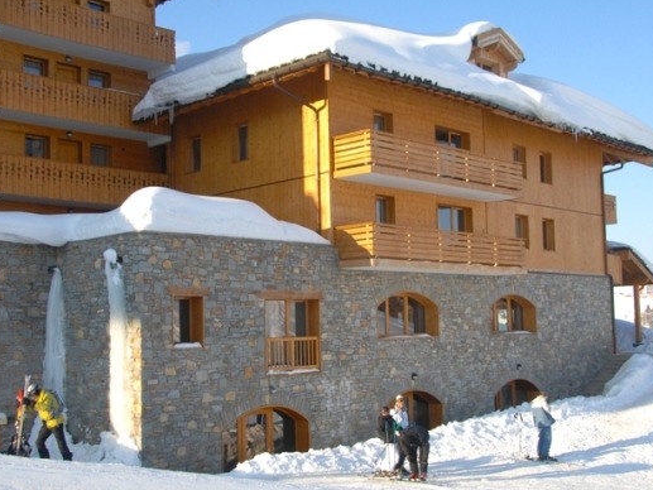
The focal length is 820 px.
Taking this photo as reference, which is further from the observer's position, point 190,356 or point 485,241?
point 485,241

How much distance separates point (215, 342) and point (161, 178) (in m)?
7.56

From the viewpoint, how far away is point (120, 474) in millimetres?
9969

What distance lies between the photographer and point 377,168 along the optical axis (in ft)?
59.0

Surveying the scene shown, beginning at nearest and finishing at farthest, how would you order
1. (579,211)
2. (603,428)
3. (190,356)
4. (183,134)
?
(190,356) → (603,428) → (183,134) → (579,211)

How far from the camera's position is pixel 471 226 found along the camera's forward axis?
22181mm

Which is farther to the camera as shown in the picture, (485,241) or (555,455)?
(485,241)

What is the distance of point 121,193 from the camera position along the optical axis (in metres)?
21.0

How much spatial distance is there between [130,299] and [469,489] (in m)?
6.82

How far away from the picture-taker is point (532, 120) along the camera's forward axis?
22.7m

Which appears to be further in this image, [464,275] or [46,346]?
[464,275]

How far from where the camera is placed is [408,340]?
19.6m

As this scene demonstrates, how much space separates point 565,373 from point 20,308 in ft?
51.5

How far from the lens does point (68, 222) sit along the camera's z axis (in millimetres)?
16924

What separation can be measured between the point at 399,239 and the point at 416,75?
3.93 m

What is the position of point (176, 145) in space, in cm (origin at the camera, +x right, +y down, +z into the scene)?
(-409, -270, 2240)

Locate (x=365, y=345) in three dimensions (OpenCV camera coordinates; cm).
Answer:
(89, 228, 1862)

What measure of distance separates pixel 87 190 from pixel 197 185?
284 cm

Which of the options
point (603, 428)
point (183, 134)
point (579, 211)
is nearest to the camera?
point (603, 428)

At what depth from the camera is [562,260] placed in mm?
25314

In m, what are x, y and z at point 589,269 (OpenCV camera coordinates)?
(8.46, 0.79, 26.45)

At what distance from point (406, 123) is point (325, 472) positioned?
968cm

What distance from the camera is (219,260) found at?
16.1 meters
